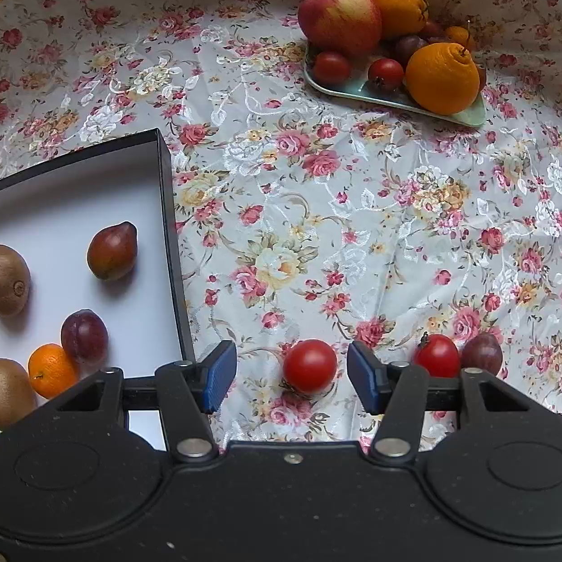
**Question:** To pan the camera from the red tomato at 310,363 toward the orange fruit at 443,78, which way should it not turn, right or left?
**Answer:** Left.

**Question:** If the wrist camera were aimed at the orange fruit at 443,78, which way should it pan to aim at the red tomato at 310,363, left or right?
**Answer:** Left.

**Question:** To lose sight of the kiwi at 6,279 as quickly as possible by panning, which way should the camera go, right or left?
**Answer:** Right.

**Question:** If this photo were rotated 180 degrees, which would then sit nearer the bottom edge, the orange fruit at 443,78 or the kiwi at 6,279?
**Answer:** The orange fruit.

